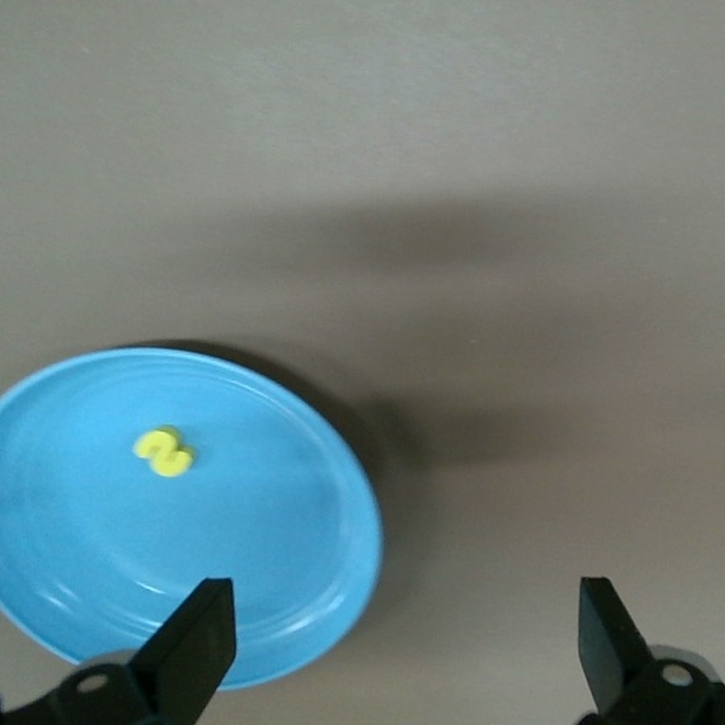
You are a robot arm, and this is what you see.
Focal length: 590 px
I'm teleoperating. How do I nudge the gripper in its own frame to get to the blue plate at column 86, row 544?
177 millimeters left, 41 millimeters down, 134 millimeters forward.
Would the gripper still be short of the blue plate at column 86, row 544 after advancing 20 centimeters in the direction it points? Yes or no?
No.
